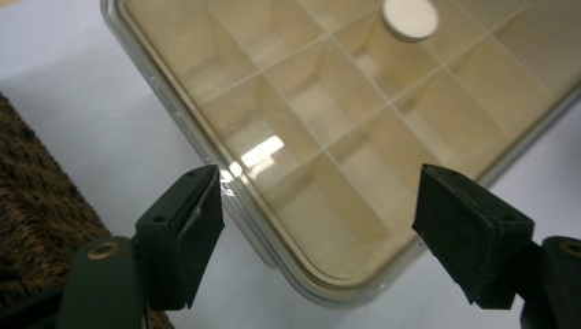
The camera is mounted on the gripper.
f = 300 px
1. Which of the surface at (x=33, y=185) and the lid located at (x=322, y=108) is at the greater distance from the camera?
It's the lid located at (x=322, y=108).
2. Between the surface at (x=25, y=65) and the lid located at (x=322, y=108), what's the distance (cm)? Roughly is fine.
Around 22 cm, point to point.
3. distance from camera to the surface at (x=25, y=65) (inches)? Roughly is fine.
It's 8 in away.
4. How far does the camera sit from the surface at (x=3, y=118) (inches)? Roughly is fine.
Estimated at 7 in.
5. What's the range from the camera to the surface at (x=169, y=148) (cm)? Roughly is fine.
That's 21 cm.
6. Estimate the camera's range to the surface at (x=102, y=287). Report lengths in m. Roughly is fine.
0.05 m from the camera.
